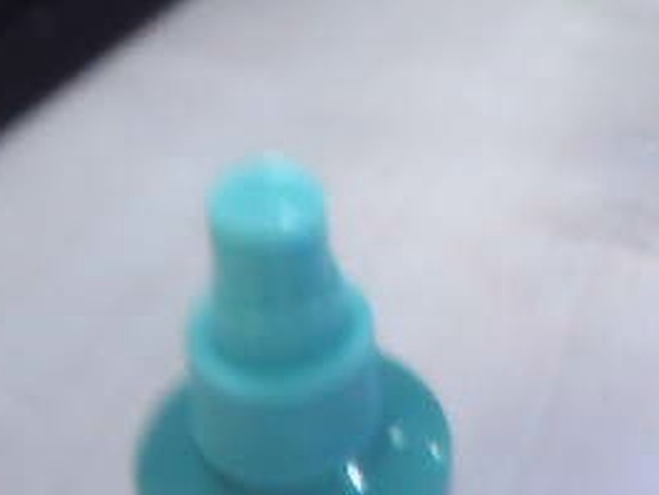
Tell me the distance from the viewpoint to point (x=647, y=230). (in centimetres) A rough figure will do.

About 31 centimetres.

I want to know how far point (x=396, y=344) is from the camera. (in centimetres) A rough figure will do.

About 28 centimetres.

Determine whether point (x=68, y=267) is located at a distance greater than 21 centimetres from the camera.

Yes.

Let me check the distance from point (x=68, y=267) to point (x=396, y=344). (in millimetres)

About 95 millimetres.

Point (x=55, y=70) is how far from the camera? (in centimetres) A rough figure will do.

About 39 centimetres.

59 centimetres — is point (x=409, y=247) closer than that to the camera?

Yes.

